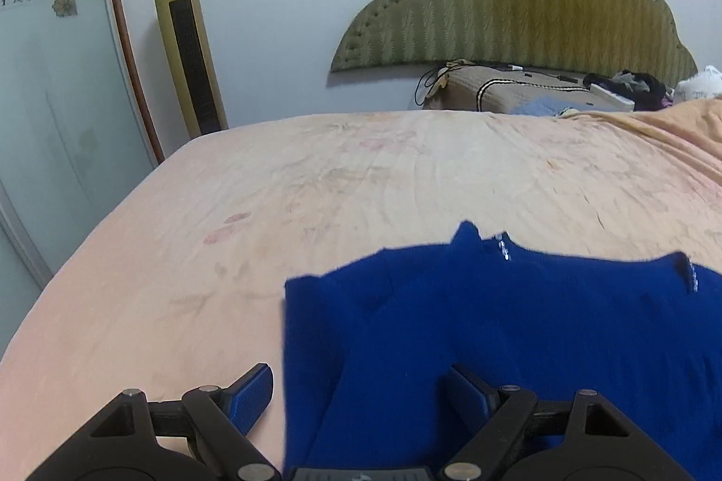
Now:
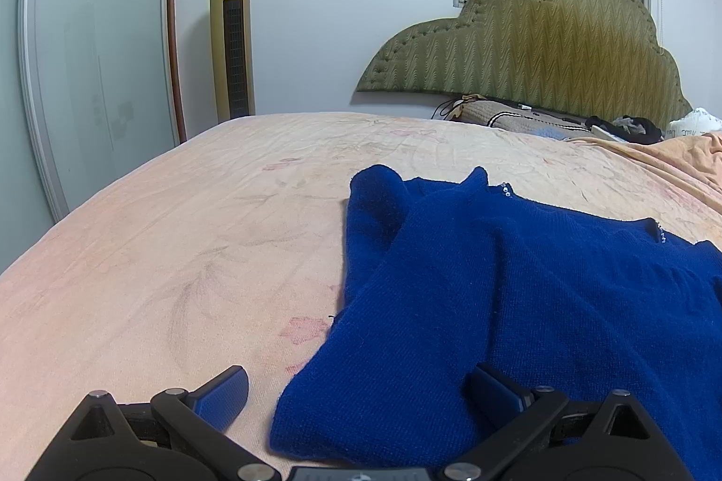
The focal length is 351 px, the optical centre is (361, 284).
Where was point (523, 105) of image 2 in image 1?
[513, 66]
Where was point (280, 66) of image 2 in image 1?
[246, 59]
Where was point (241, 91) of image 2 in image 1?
[206, 95]
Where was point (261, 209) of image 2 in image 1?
[197, 326]
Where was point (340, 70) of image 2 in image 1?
[310, 53]
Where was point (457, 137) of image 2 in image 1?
[441, 139]
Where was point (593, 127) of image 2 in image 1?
[592, 85]
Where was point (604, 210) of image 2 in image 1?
[625, 243]
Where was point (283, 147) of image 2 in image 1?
[231, 194]
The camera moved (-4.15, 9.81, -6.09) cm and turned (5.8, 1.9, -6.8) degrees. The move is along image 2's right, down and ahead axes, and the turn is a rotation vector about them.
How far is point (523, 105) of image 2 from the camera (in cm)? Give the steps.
In image 1: (513, 66)
Lens distortion: too large to triangulate
Depth by eye ≈ 121.7 cm
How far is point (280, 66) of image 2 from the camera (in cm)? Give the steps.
In image 1: (246, 59)
Lens distortion: too large to triangulate
Depth by eye ≈ 113.7 cm
